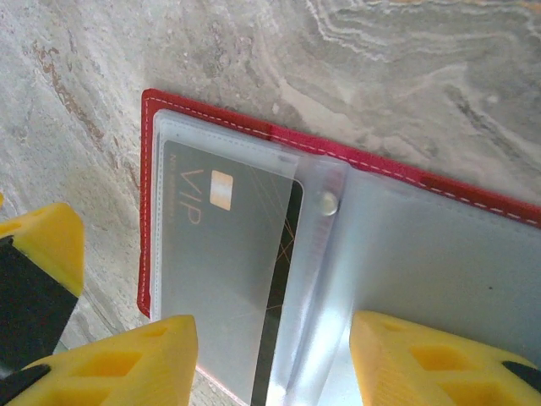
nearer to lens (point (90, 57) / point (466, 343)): point (466, 343)
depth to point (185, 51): 111 mm
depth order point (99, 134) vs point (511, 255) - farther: point (99, 134)
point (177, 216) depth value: 130 mm
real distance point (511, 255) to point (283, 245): 57 mm
